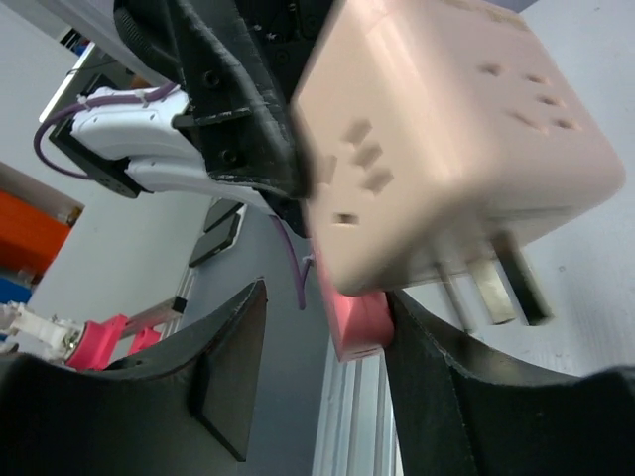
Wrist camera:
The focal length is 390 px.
<question>Does the white adapter fail to be nearer the camera than the pink socket block at (360, 322)?</question>
<answer>no</answer>
<question>Is the sign of range_to(the white adapter) minus range_to(the pink socket block at (360, 322)) positive or negative?</question>
<answer>negative</answer>
<question>Relative to the white adapter, is the camera's pointing error a rightward one?</question>
<answer>no</answer>
<question>Rotating the picture 90 degrees counterclockwise, which would sit farther left, the pink socket block at (360, 322) or the white adapter?</question>
<answer>the white adapter</answer>
